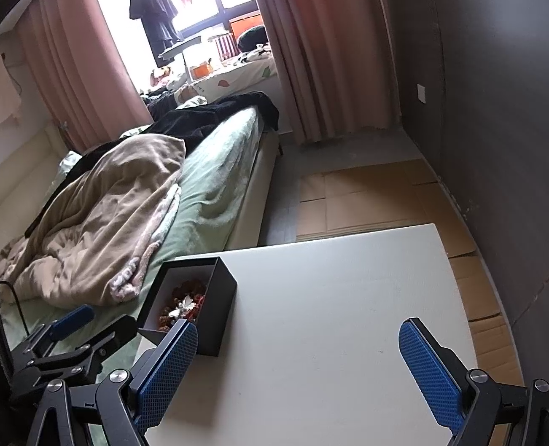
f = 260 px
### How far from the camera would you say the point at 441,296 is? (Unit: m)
The camera is 0.242 meters from the point at 441,296.

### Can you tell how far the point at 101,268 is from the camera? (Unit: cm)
Around 44.1 centimeters.

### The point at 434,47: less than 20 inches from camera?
no

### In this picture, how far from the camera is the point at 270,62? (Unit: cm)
Close to 142.1 centimeters.

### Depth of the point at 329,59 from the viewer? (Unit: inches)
Around 50.0 inches.

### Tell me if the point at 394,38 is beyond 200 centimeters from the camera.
no

